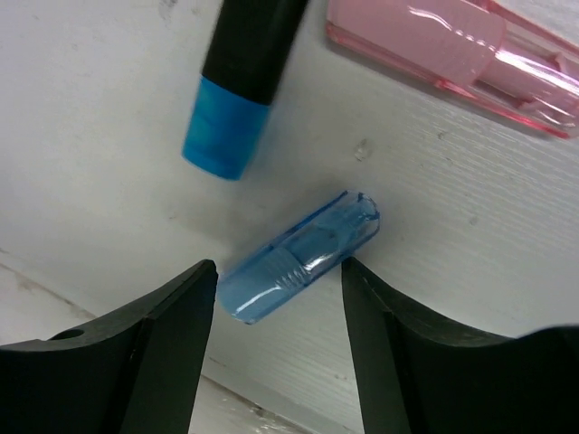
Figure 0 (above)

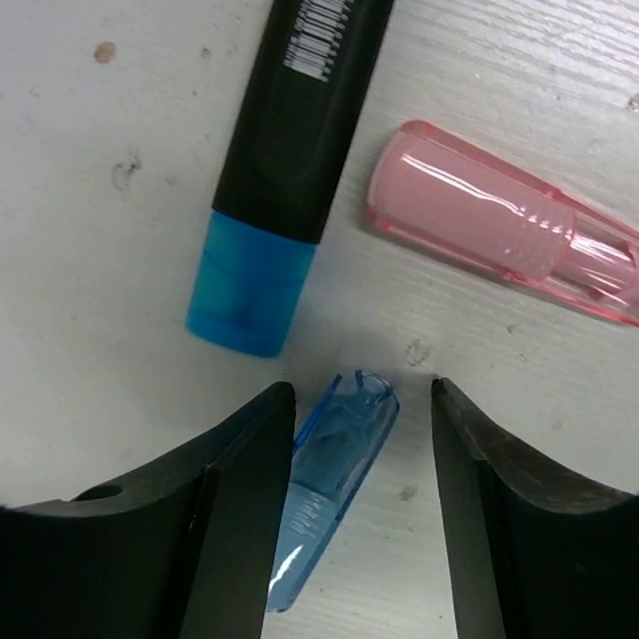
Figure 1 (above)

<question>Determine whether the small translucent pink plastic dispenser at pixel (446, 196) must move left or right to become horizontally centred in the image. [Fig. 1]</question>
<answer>Left.</answer>
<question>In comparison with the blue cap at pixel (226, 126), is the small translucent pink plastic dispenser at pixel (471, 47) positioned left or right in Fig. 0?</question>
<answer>Right.</answer>
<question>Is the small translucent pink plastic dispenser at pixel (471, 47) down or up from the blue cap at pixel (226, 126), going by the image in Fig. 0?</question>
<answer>Up.</answer>
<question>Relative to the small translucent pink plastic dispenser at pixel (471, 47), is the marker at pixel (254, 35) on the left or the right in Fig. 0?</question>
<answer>Left.</answer>
